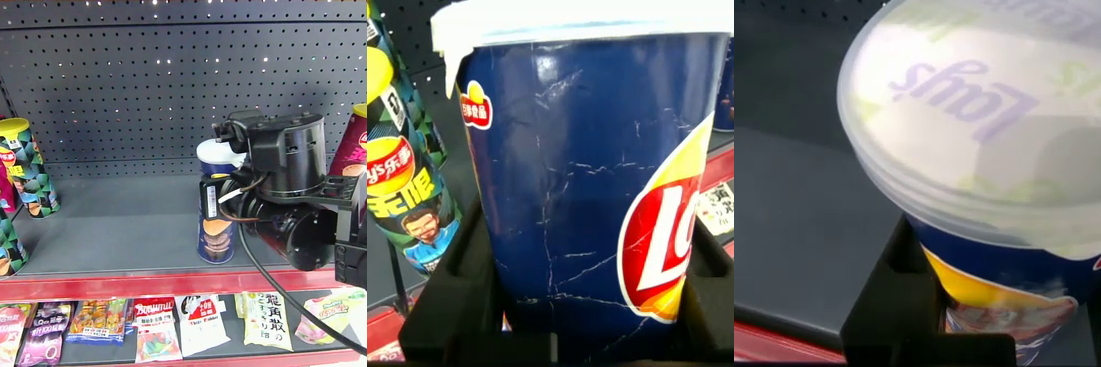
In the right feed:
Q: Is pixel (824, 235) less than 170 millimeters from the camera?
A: No
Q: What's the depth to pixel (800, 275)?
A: 279 millimeters
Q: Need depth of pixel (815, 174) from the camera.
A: 328 millimeters
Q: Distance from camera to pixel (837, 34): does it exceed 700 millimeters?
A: No
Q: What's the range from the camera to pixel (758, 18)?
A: 456 millimeters
